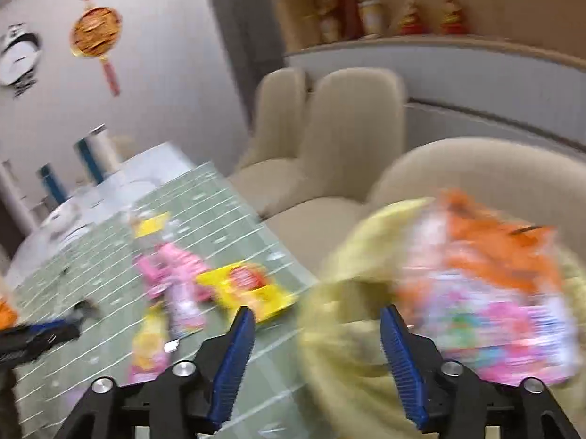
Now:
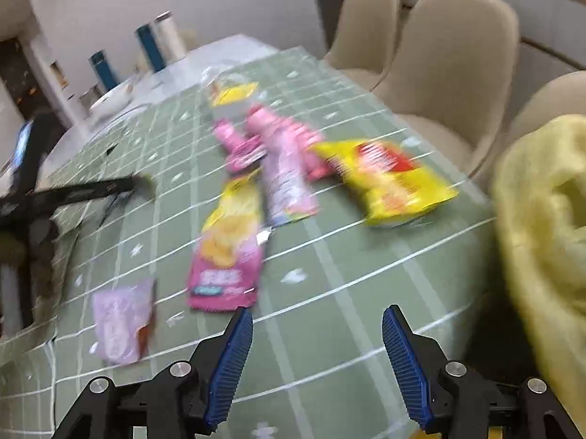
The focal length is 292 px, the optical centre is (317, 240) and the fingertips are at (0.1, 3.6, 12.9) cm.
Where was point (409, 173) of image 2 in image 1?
[262, 289]
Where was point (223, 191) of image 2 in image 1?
[145, 314]
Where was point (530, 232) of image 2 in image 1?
[316, 331]
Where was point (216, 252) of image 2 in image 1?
[141, 361]
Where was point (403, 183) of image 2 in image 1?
[258, 298]
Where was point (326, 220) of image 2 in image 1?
[210, 332]
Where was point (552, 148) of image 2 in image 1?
[341, 256]
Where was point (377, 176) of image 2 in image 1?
[240, 295]
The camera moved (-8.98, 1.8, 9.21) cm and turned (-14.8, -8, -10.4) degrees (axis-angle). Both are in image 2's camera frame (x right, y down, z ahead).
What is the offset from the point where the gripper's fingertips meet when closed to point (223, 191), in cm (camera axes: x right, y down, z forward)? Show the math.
Match in image 1: (145, 314)
Lens distortion: too large to triangulate
Depth by eye: about 26.2 cm
Right of the camera: about -8.8 cm
Down from the camera: about -4.6 cm
From the fingertips = (right, down, depth) - fingertips = (-8.8, -4.6, 26.2) - (0.1, 3.6, 12.9) = (-8.9, -8.2, 13.3) cm
Between the fingers? no
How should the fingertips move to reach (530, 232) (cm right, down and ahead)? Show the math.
Match in image 1: (316, 331)
Lens distortion: too large to triangulate
Depth by eye: about 12.4 cm
Right of the camera: about 11.3 cm
Down from the camera: about -0.4 cm
From the fingertips = (right, down, depth) - fingertips = (11.3, -0.4, 12.4) - (0.1, 3.6, 12.9) = (11.2, -4.0, -0.5) cm
Between the fingers? no
